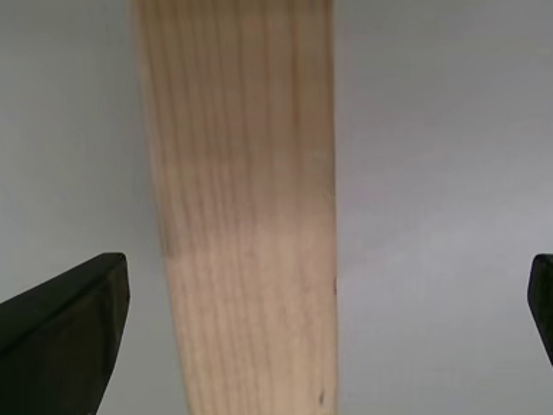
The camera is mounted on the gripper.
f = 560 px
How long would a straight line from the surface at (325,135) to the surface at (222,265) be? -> 3.4 centimetres
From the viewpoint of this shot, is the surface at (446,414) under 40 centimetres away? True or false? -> true
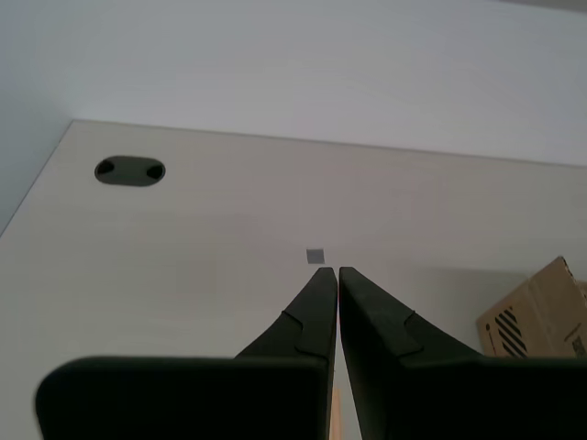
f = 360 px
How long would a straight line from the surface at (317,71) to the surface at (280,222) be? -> 21.5 centimetres
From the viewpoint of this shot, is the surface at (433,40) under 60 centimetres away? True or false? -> true
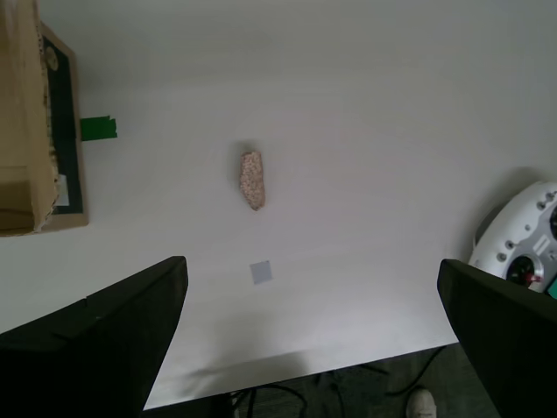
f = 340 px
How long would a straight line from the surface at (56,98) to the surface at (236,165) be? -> 18.6 centimetres
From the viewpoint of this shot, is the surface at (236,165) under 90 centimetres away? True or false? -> true
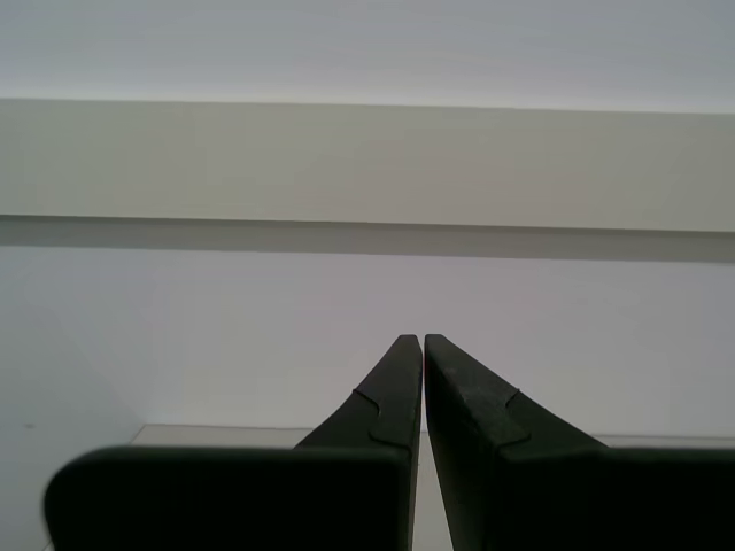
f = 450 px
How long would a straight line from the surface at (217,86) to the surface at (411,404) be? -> 43.4 centimetres
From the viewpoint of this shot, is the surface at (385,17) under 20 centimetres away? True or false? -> false
